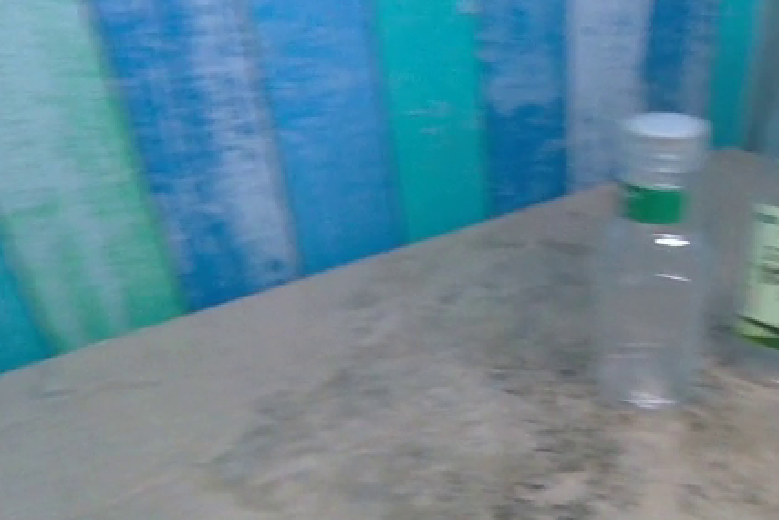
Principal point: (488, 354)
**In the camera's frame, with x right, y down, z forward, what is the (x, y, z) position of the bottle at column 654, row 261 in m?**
(0.086, -0.048, 0.371)

